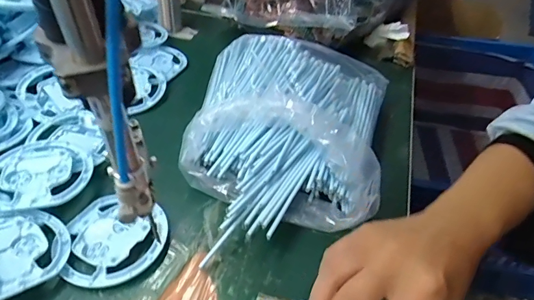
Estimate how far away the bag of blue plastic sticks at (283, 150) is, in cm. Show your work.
Edge pixels: (268, 35), (268, 240)
Real size ≈ 23.7 cm
Apparent size = 240 − 35 = 205 px
Focal length ≈ 400 px
Depth = focal length × real size / apparent size = 400 × 23.7 / 205 = 46.2 cm
